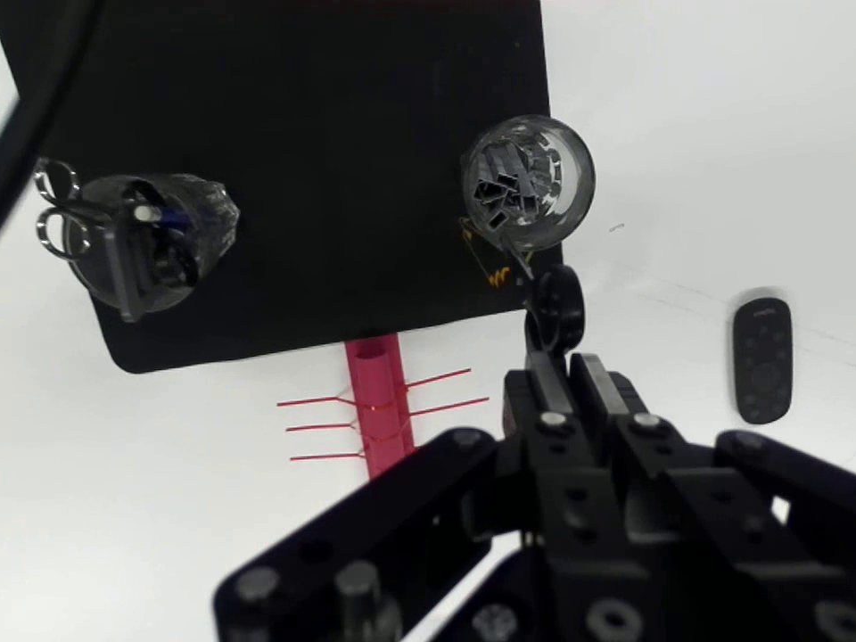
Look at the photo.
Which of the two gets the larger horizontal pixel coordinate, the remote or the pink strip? The remote
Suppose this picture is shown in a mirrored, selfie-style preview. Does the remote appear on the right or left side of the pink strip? Left
